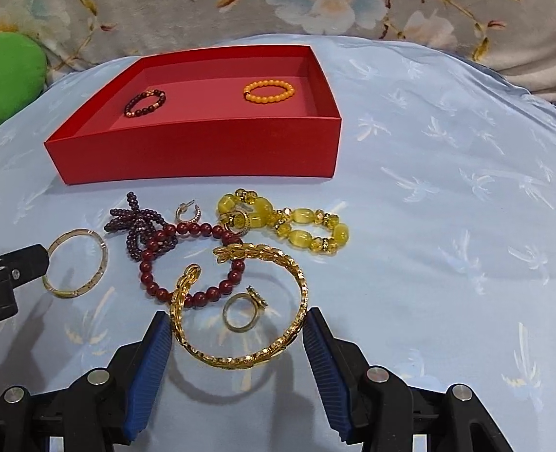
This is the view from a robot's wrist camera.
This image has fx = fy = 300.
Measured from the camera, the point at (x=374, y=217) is 200 mm away.
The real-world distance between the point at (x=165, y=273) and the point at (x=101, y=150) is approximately 117 mm.
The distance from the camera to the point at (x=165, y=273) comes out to 170 mm.
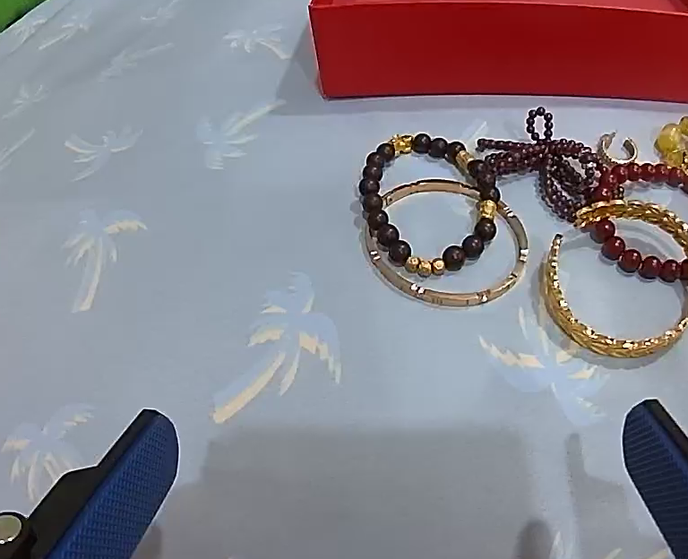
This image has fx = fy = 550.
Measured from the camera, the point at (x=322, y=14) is 218 mm away.
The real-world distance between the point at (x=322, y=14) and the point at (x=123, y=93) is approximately 143 mm.
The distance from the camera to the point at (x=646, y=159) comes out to 207 mm.
